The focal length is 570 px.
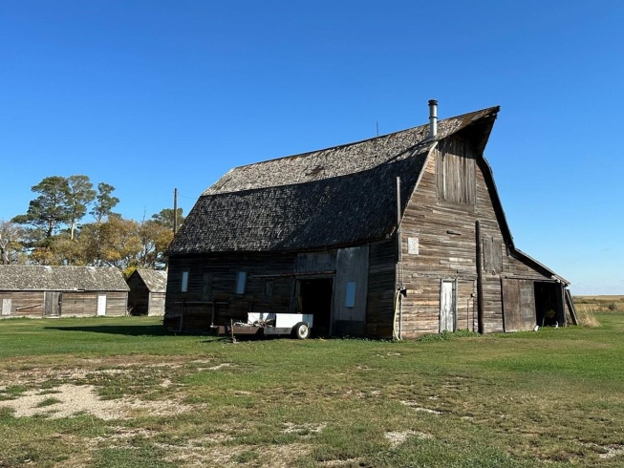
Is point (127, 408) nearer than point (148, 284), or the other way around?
point (127, 408)

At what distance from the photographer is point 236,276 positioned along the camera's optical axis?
3009 cm

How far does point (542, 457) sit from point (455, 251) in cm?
1982

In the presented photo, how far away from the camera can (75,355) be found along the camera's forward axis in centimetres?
1797

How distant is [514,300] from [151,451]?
24144mm

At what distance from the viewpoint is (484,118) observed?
2590 centimetres

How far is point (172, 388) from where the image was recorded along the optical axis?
1176 centimetres

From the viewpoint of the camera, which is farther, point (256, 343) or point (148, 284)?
point (148, 284)

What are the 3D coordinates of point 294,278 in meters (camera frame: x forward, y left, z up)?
(27.46, 0.80, -2.12)

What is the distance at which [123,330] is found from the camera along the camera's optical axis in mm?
32356

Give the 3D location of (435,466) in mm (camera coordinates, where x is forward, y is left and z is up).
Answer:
(6272, -1363, -2566)

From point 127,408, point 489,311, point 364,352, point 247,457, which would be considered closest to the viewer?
point 247,457

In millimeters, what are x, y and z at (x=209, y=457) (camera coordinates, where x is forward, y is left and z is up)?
(6870, 1197, -2640)

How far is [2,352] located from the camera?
19522mm

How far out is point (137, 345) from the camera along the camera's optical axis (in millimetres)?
21784

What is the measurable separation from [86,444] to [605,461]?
6369mm

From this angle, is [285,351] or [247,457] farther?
[285,351]

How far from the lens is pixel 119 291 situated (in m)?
61.4

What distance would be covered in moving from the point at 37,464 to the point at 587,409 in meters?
7.94

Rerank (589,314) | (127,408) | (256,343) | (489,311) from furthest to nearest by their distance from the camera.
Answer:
(589,314) > (489,311) > (256,343) > (127,408)

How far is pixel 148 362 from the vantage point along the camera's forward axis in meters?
16.2

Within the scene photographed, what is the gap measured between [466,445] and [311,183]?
23744 millimetres

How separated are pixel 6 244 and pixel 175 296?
162 ft
